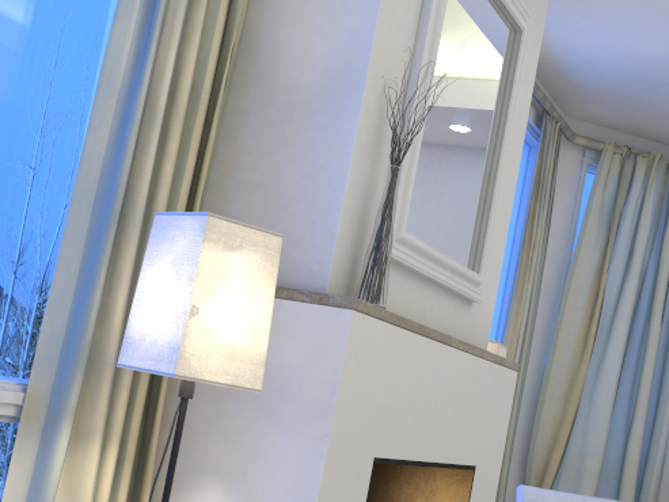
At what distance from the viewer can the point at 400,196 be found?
3053 millimetres

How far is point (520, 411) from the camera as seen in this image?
5.84 metres

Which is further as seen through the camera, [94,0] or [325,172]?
[325,172]

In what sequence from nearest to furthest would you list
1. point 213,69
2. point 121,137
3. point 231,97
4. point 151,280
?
point 151,280, point 121,137, point 213,69, point 231,97

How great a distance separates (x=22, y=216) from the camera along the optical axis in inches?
98.2

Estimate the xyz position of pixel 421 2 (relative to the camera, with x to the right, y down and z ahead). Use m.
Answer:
(0.22, -0.63, 3.09)

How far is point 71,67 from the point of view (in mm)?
2588

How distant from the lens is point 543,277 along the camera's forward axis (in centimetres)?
592

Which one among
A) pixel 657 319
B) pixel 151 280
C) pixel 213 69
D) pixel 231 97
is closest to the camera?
pixel 151 280

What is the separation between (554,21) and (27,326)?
2836mm

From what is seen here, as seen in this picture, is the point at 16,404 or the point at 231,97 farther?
the point at 231,97

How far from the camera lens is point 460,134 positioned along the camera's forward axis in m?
3.46

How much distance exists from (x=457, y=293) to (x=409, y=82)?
2.58 ft

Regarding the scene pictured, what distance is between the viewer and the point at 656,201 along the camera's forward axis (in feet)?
19.8

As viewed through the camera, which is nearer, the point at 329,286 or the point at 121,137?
the point at 121,137

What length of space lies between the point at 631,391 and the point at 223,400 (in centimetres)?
365

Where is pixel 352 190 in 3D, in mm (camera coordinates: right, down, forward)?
(42, -141, 2844)

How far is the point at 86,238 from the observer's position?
2.51 metres

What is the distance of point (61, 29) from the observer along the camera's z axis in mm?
2547

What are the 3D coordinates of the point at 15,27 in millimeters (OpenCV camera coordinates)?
(-632, -441, 2417)

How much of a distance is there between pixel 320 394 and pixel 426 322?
0.81m

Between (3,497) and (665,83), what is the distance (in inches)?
146

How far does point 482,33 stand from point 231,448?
1494 millimetres
